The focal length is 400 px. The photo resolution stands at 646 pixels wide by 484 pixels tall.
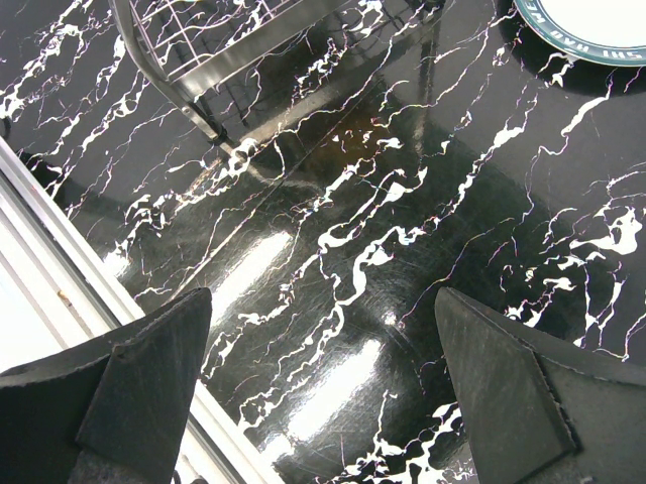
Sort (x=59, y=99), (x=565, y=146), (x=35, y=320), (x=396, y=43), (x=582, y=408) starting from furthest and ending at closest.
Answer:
(x=59, y=99) → (x=35, y=320) → (x=396, y=43) → (x=565, y=146) → (x=582, y=408)

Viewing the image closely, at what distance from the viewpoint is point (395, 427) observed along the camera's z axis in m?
0.33

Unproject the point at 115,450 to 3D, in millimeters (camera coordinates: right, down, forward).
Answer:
(-44, 43, 81)

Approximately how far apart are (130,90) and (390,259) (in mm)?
349

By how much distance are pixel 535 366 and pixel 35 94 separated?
59.4 centimetres

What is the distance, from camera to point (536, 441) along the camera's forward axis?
3.11 inches

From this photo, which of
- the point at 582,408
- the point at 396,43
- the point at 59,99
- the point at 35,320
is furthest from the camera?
the point at 59,99

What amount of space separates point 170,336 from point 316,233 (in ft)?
0.88

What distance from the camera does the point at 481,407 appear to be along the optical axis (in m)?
0.11

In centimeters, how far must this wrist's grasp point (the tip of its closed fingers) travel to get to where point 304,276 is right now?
21.9

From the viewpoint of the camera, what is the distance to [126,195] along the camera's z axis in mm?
421

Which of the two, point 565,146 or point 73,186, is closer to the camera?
point 565,146

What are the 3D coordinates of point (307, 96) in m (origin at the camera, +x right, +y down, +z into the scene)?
(-0.020, -0.152, 0.399)

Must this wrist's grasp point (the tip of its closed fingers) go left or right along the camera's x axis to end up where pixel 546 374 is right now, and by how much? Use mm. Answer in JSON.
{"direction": "right", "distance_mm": 44}

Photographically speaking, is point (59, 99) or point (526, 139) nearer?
point (526, 139)

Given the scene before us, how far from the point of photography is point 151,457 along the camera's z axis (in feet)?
0.32

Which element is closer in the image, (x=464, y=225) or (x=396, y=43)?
(x=464, y=225)

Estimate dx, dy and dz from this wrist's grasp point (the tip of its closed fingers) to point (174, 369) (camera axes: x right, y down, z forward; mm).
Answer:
(-42, 16, -37)

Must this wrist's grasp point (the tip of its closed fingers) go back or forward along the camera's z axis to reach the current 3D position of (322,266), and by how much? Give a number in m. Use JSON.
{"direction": "forward", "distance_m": 0.216}

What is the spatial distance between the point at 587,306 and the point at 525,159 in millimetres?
133

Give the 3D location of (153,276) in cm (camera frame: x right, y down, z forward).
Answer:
(-17.5, 3.1, 39.9)

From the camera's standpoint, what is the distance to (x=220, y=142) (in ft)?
1.34

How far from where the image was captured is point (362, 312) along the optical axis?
0.35 metres

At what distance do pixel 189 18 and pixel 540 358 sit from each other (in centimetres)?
50.3

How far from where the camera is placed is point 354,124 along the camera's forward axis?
1.258 feet

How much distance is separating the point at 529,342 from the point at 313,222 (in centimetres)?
29.4

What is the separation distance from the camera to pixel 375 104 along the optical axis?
15.07 inches
